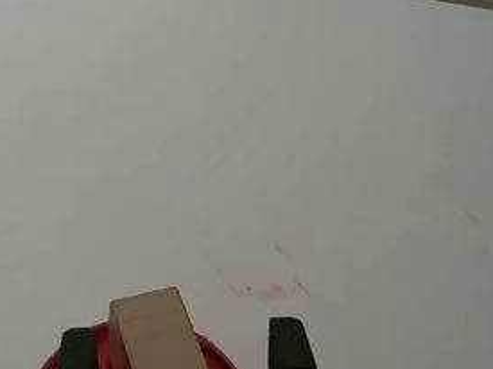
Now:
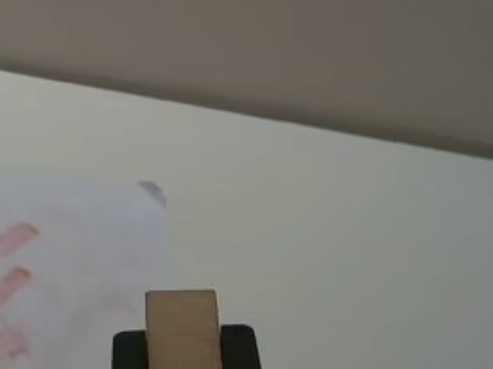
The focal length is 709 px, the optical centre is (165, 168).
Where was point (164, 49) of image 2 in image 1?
out of view
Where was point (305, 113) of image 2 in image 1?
out of view
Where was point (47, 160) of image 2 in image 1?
out of view
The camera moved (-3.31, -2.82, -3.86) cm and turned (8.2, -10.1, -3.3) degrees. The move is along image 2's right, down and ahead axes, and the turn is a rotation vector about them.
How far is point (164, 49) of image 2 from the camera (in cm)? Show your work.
Same point in image 1: out of view, so can't triangulate
Depth by eye ≈ 38.0 cm
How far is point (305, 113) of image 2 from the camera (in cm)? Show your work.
Same point in image 1: out of view, so can't triangulate
Depth by eye ≈ 37.8 cm
